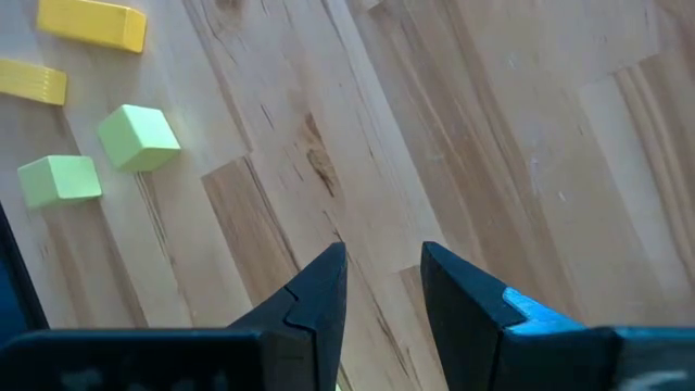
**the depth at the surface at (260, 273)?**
Measured from the camera, the surface at (260, 273) is 22.7 cm away.

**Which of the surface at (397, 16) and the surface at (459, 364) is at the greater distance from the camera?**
As for the surface at (397, 16) and the surface at (459, 364), the farther away is the surface at (397, 16).

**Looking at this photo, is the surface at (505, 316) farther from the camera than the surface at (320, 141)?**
No

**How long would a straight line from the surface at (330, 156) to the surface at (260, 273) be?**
Measured in 3D, the distance from the surface at (330, 156) to the surface at (260, 273) is 8.8 cm.

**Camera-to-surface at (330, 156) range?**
The estimated depth of the surface at (330, 156) from the camera is 20.8 cm.

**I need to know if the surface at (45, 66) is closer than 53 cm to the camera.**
Yes

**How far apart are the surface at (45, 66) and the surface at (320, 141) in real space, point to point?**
The Euclidean distance from the surface at (45, 66) to the surface at (320, 141) measures 22.0 cm.

